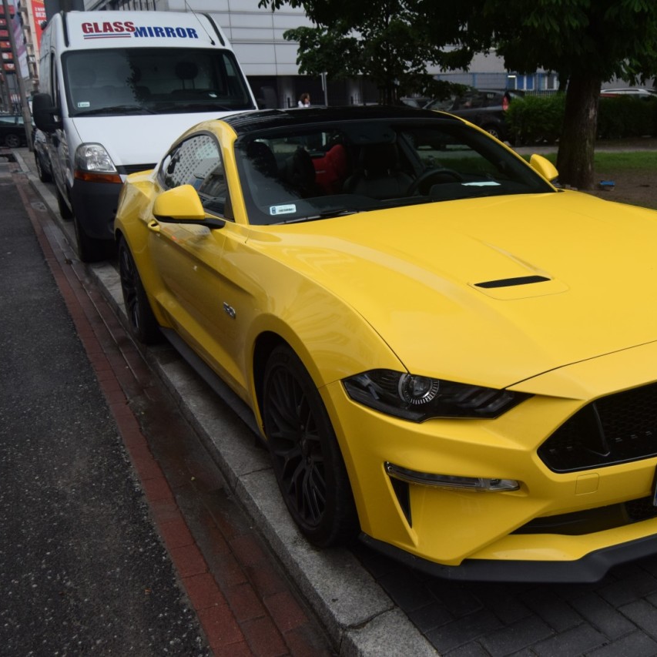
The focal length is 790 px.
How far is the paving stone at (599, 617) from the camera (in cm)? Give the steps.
Edge pixels: (576, 593), (632, 632)
True size ≈ 22.6 cm
Size in the image = √((632 − 576)² + (632 − 593)²) = 68 px
Distance = focal length × true size / size in the image = 790 × 22.6 / 68 = 262.6 cm
